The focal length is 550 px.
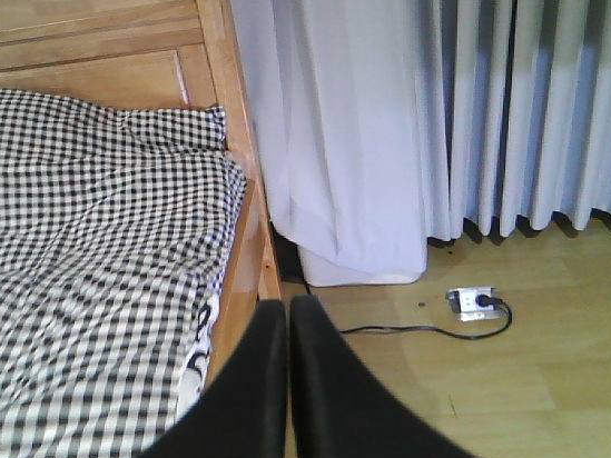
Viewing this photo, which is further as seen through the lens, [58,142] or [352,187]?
[352,187]

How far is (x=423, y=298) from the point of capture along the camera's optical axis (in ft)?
4.99

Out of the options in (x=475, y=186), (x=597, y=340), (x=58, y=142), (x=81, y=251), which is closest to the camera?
(x=81, y=251)

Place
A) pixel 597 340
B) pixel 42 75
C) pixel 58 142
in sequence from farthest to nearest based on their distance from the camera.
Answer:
pixel 597 340 > pixel 42 75 > pixel 58 142

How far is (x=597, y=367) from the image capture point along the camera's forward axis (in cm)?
127.7

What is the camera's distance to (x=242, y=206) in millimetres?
1206

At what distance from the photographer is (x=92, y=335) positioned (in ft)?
2.23

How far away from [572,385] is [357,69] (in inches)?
33.06

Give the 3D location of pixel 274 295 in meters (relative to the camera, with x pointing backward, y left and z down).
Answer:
(-1.538, 0.086, 0.183)

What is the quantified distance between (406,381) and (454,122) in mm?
665

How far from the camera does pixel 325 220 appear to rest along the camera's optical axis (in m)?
1.42

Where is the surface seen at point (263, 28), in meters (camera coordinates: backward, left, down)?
(-1.282, 0.099, -0.473)

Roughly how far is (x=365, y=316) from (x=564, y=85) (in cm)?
77.4

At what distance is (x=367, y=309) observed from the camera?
150.4 centimetres

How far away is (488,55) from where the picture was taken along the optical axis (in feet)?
4.62

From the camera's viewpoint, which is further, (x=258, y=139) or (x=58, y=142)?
(x=258, y=139)

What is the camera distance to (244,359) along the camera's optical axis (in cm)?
9.2

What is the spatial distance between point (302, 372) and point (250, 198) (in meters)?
1.18

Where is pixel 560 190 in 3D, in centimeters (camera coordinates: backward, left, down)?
(-162.6, -72.7, -11.2)

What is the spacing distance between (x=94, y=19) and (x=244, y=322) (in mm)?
716

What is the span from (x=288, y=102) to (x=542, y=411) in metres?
0.88

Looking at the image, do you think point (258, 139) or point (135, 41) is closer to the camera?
point (135, 41)

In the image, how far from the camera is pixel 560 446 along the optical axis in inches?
44.43
